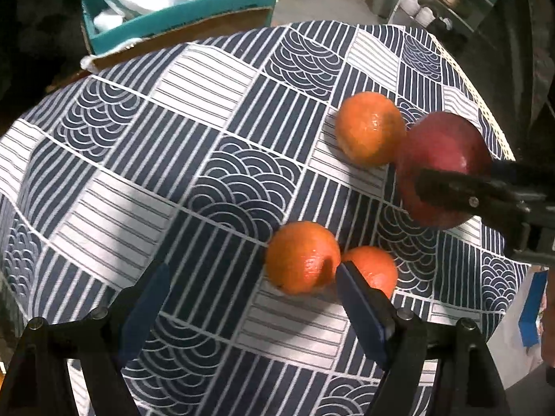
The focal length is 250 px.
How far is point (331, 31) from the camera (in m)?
0.234
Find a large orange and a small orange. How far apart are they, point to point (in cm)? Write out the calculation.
Large orange: at (303, 254), depth ≈ 13.2 cm
Small orange: at (372, 261), depth ≈ 13.5 cm
Difference across the image ≈ 4.6 cm
Depth difference = 13.5 − 13.2 = 0.3 cm
Total distance = √(difference across the image² + depth difference²) = √(4.6² + 0.3²) = 4.6 cm
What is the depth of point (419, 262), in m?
0.173
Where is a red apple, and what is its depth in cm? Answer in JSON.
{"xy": [443, 141], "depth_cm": 10.2}
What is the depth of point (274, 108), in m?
0.210
